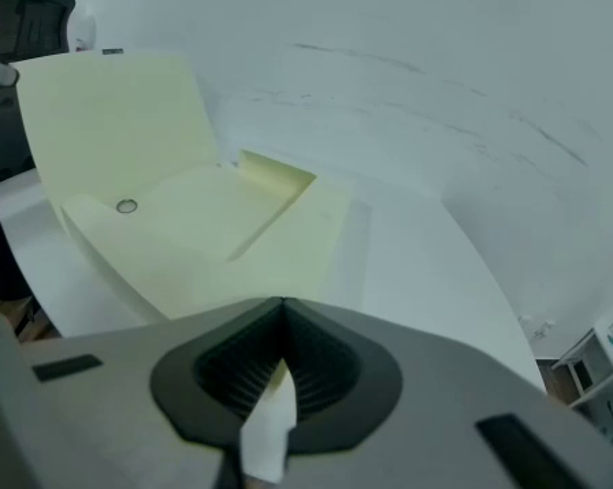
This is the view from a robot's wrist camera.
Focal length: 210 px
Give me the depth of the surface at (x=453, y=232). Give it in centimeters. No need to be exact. 41 centimeters
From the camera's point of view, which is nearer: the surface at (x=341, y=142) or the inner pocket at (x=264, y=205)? The inner pocket at (x=264, y=205)
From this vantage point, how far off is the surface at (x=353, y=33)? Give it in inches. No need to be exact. 14 inches
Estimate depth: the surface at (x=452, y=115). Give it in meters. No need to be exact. 0.42 meters
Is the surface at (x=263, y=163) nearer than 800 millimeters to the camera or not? Yes
